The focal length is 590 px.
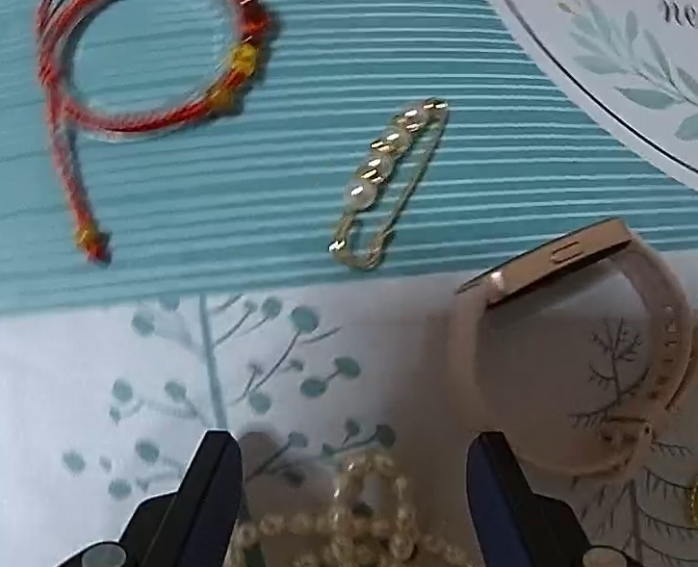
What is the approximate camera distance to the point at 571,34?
6.79 inches

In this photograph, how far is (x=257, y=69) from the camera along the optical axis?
6.05 inches

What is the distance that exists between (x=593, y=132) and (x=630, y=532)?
11.6 centimetres

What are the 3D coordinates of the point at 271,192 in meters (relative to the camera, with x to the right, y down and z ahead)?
(-0.019, -0.023, 0.146)

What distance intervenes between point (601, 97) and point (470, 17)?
4.8cm

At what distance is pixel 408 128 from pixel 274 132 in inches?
1.37

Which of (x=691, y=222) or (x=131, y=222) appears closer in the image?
(x=131, y=222)

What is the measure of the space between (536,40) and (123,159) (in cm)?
12.8

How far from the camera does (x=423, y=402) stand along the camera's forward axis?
0.456 ft

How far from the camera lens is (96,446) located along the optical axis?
12.6cm

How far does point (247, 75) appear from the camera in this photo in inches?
5.82

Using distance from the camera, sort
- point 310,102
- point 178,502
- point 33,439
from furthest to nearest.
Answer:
1. point 310,102
2. point 33,439
3. point 178,502

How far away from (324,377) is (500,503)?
0.057 metres

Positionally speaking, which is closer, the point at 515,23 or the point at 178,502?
the point at 178,502

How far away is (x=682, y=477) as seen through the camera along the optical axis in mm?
143

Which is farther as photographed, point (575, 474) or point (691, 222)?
point (691, 222)

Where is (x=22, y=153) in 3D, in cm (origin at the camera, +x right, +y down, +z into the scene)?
(-8.8, -3.6, 14.0)

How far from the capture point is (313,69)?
15.6 cm

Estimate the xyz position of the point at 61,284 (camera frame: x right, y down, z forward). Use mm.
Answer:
(-71, 0, 134)

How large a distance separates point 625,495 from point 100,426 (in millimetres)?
135

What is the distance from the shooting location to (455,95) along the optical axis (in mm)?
160

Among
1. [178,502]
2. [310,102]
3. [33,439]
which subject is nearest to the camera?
[178,502]

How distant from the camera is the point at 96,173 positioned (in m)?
0.141
